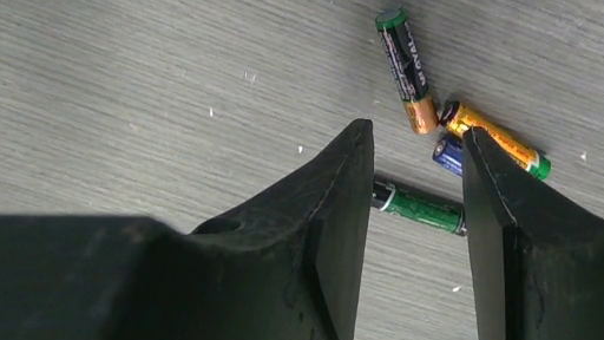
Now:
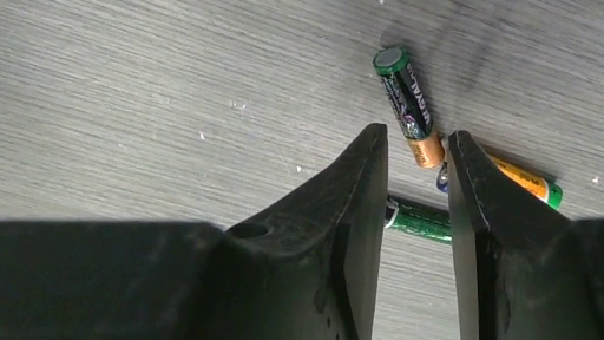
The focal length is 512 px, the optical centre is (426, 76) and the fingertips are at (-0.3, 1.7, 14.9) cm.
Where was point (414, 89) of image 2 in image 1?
[410, 47]
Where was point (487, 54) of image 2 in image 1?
[477, 17]
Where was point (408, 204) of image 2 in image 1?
[404, 188]
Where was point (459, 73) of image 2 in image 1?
[452, 37]
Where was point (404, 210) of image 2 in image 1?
[400, 192]
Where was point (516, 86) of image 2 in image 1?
[503, 51]
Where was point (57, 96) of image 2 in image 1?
[81, 70]
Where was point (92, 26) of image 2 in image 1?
out of view
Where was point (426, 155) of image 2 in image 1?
[421, 118]
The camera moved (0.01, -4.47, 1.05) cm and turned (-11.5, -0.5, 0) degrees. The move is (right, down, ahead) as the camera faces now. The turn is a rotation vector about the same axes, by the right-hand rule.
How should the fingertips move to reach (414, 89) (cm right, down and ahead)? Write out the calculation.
Match in image 1: (410, 47)
Lens distortion: small
With the camera's turn undone = (410, 47) rotated by (11.5, 0.5, 0) degrees = (414, -59)
Disparity in y = -59 - 89 = -148 px
Pixels from centre = -59 - 76 = -135 px
Depth = (focal length * move down - pixels from centre * move ahead) / disparity = (512 * (-4.47) - (-135) * 1.05) / (-148) = (-2288.64 - (-141.75)) / (-148) = -2146.89 / (-148) = 14.5 cm
Right of the camera = (x - centre x) * depth / focal length = (414 - 426) * 14.5 / 512 = -0.3 cm
Down from the camera = (y - centre y) * depth / focal length = (89 - 76) * 14.5 / 512 = 0.4 cm
From the fingertips = (right, down, depth) - fingertips = (-0.3, 0.4, 14.5) - (-0.3, 1.7, 14.9) = (0.0, -1.3, -0.4) cm
Is that point where the fingertips would close? maybe
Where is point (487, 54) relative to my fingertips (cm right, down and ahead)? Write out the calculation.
Match in image 1: (477, 17)
Lens distortion: small
With the camera's turn undone = (477, 17) rotated by (11.5, 0.5, 0) degrees = (484, -91)
Disparity in y = -91 - 54 = -145 px
Pixels from centre = -91 - 76 = -167 px
Depth = (focal length * move down - pixels from centre * move ahead) / disparity = (512 * (-4.47) - (-167) * 1.05) / (-145) = (-2288.64 - (-175.35)) / (-145) = -2113.29 / (-145) = 14.6 cm
Right of the camera = (x - centre x) * depth / focal length = (487 - 426) * 14.6 / 512 = 1.7 cm
Down from the camera = (y - centre y) * depth / focal length = (54 - 76) * 14.6 / 512 = -0.6 cm
From the fingertips = (right, down, depth) - fingertips = (1.7, -0.6, 14.6) - (-0.3, 1.7, 14.9) = (2.0, -2.3, -0.3) cm
Is that point where the fingertips would close? no
